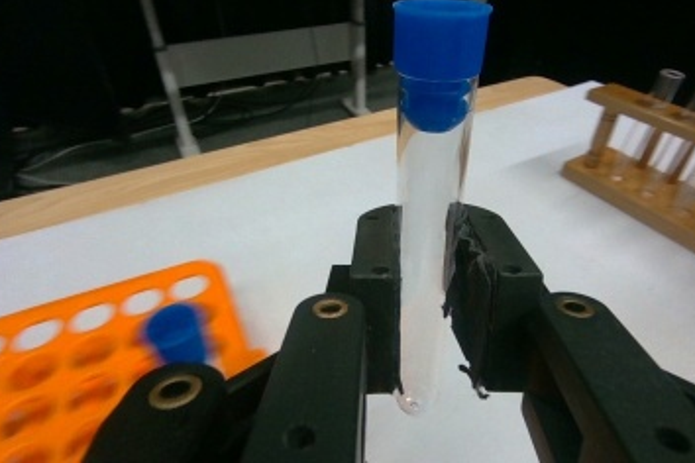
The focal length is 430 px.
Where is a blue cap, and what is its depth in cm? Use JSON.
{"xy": [440, 24], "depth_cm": 5.7}
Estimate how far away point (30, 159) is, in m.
1.580
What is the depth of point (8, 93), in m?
1.506
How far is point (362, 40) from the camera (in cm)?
173.3
